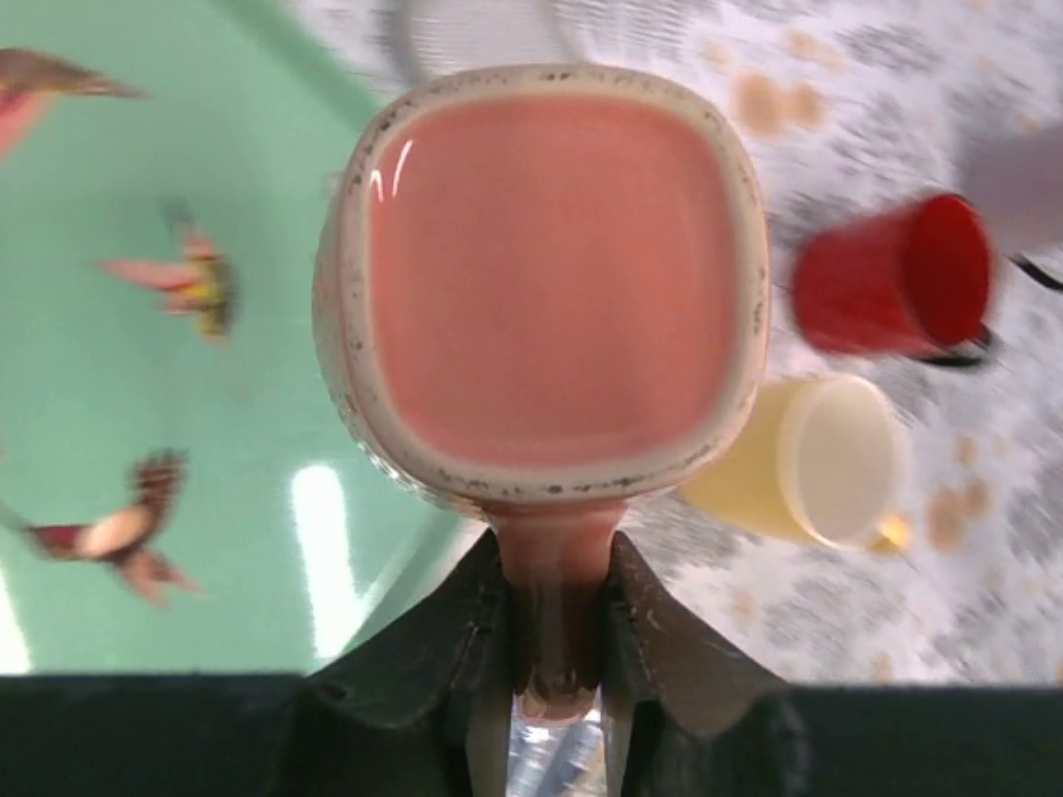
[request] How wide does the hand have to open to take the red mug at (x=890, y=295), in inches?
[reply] Something like 3.1 in.
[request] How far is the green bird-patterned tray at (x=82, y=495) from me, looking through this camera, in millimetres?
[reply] I'd say 301 mm.
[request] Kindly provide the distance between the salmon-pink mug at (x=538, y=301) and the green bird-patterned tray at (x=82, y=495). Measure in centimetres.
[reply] About 28.3 cm apart.
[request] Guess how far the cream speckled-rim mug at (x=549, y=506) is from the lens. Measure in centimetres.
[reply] Roughly 9.7 cm from the viewpoint.
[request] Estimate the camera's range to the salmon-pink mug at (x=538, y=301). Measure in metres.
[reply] Somewhere near 0.086 m.
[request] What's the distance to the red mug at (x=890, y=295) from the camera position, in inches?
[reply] Estimated at 16.9 in.
